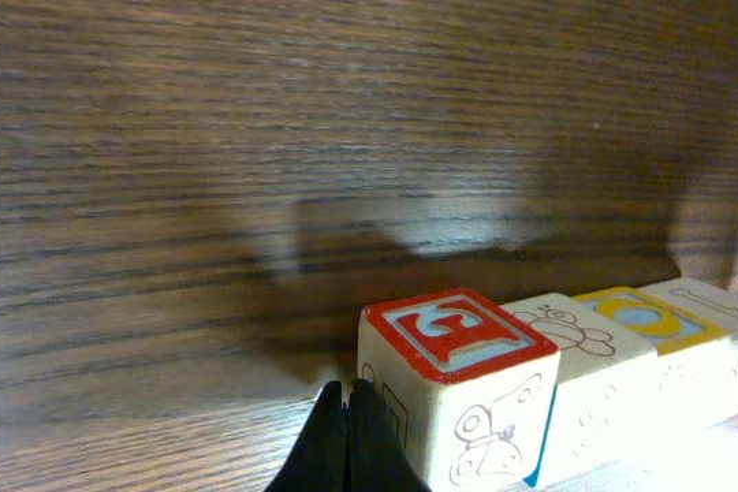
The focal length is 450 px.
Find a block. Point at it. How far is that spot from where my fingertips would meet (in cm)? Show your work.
Where the fingertips would meet: pixel (348, 404), depth ≈ 9.5 cm
Block: pixel (458, 364), depth ≈ 7.8 cm
Forward = object depth − fingertip depth = 7.8 − 9.5 = -1.7 cm
Right of the fingertips ≈ 1.9 cm
Down from the fingertips ≈ -1.3 cm
Total distance = √(forward² + right² + down²) = √((-1.7)² + 1.9² + (-1.3)²) = 2.9 cm
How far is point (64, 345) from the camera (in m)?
0.076
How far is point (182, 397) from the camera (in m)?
0.088
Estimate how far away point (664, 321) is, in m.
0.114
